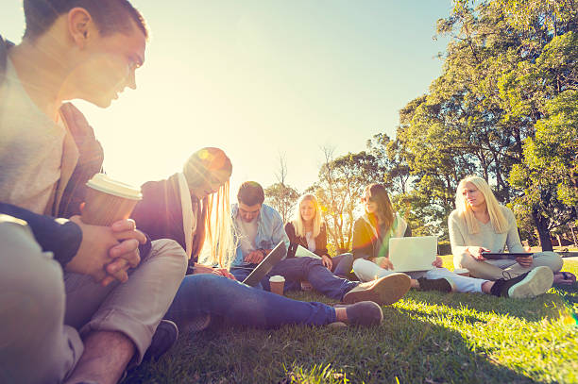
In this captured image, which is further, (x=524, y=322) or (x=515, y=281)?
(x=515, y=281)

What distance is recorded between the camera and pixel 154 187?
8.77ft

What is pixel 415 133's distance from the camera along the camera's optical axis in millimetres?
19141

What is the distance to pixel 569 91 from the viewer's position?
457 inches

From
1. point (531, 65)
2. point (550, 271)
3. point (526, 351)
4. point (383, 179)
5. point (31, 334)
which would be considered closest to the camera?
point (31, 334)

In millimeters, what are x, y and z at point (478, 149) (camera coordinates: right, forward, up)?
(11947, 17859, 2681)

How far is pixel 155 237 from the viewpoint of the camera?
242cm

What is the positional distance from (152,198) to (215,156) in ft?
2.83

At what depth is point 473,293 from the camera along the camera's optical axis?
3.50 metres

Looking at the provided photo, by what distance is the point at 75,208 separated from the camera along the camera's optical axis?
1509mm

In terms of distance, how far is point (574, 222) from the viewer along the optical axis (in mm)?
13227

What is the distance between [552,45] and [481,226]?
13.0 metres

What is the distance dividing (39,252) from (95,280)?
1.39ft

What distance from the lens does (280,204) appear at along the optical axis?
92.2ft

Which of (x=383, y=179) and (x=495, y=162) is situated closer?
(x=495, y=162)

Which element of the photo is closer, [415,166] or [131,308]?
[131,308]

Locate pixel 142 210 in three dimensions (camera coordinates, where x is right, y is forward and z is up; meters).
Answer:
(-1.29, 2.48, -0.17)

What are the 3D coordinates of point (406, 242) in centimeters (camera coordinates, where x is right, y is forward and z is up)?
(175, 421, -74)

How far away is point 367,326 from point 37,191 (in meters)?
2.11

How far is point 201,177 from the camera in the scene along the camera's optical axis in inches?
120

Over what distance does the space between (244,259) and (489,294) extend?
3.26 m

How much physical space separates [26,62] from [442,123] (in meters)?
20.3

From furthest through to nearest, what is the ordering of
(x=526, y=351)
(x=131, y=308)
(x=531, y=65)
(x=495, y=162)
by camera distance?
(x=495, y=162) → (x=531, y=65) → (x=526, y=351) → (x=131, y=308)
